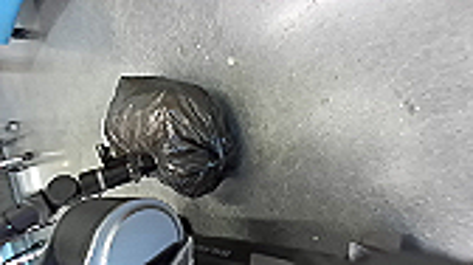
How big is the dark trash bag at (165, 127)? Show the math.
True size: about 29.0 cm
Edge pixels: (113, 101), (229, 159)
Apparent size = sqrt((229 - 113)^2 + (159 - 101)^2) = 130 px
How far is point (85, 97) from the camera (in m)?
1.10
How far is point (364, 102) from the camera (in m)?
0.42
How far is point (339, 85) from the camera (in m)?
0.44
